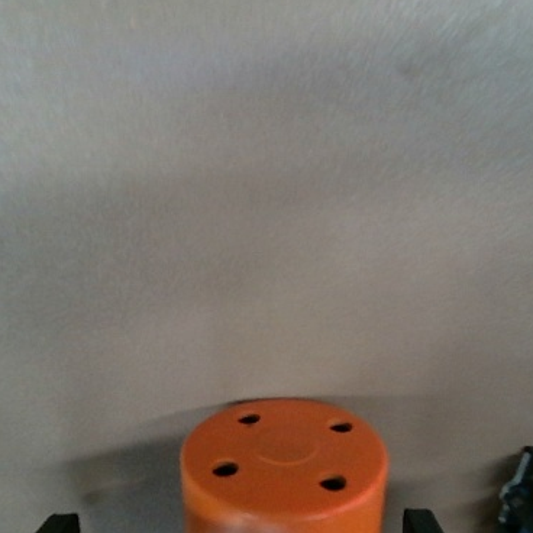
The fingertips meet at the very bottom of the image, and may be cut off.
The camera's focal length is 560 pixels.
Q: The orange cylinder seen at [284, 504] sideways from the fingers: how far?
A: Right by 0.011 meters
